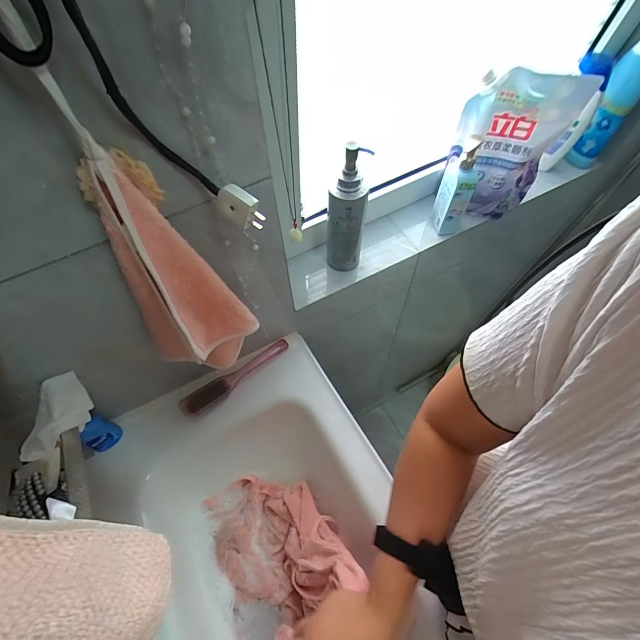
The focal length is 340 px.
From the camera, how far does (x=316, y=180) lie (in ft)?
2.46

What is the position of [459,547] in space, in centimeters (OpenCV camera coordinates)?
(14.4, 23.6, 34.7)

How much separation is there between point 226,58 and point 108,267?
25.1 centimetres

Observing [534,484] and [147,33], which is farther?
[147,33]

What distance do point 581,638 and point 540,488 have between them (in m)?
0.08

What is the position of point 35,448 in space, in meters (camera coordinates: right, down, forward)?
(-0.382, 0.174, 0.431)

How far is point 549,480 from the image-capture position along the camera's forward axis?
0.23 m

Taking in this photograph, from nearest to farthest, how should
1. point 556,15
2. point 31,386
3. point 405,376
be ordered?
point 31,386, point 556,15, point 405,376

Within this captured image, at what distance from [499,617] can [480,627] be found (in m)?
0.04

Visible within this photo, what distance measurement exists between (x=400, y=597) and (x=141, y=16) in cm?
55.9

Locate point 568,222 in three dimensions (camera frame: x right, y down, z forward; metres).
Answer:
(0.676, -0.262, 0.999)

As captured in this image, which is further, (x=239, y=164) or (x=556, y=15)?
(x=556, y=15)

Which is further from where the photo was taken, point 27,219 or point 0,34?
point 27,219

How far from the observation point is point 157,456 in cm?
62.6

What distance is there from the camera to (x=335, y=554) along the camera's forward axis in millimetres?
494

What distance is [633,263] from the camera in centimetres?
19.7

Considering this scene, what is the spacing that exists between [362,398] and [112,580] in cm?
123.7

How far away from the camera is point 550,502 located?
0.731 ft

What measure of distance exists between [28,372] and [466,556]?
573mm

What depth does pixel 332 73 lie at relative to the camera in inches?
16.89

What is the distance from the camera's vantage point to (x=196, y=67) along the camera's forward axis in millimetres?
299

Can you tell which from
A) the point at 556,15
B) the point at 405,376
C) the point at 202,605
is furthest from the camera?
the point at 405,376

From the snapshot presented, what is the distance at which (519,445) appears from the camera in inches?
10.16
